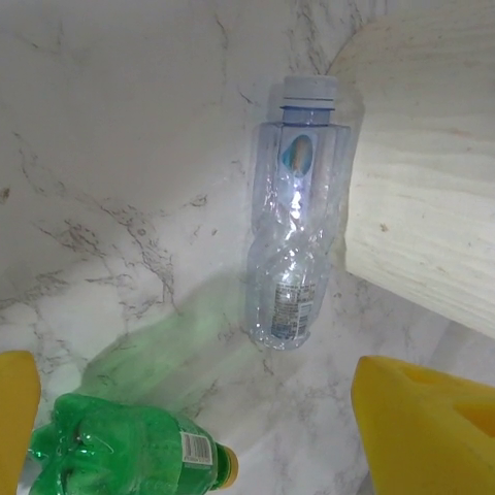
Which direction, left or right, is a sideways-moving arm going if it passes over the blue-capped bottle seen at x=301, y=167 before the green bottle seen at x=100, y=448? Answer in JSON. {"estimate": "left"}
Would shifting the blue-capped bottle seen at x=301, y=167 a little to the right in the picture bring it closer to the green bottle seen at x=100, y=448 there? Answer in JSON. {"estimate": "no"}
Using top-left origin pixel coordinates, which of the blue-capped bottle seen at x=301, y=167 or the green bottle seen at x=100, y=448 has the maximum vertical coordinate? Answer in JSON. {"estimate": "the green bottle"}
